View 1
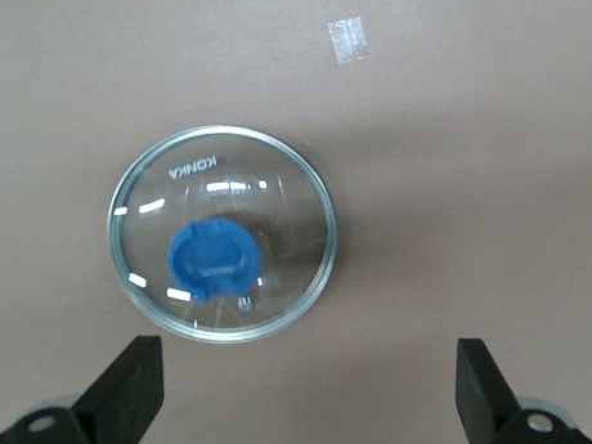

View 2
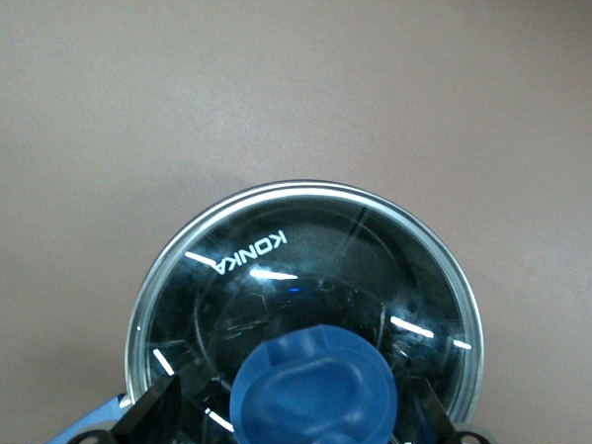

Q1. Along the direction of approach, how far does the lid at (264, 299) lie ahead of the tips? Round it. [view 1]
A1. Something like 8 in.

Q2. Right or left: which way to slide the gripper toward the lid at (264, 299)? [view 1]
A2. Going by the photo, left.

